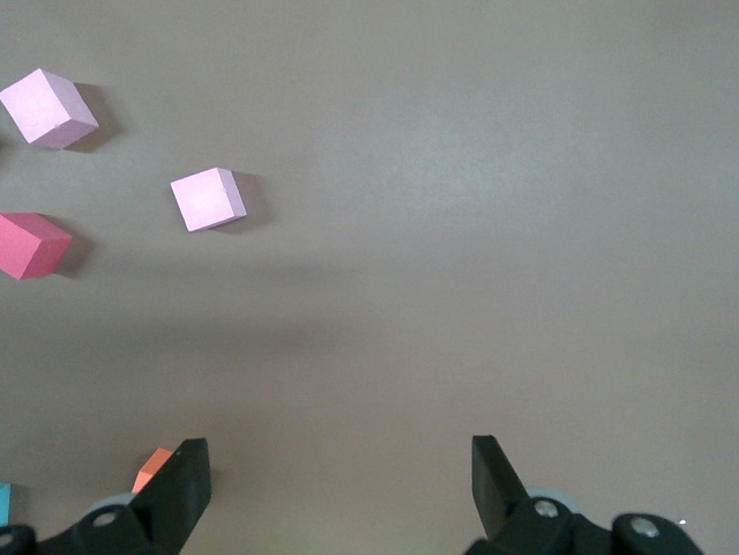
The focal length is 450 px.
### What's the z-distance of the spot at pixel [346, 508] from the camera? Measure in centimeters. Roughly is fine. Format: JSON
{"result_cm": 67}

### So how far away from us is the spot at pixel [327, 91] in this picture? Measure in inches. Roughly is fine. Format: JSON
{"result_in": 22}

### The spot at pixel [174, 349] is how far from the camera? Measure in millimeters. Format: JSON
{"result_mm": 624}

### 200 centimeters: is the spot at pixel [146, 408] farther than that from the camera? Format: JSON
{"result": false}

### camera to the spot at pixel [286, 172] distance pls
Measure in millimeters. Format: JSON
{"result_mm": 585}

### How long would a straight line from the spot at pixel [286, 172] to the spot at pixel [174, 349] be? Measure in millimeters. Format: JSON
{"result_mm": 292}

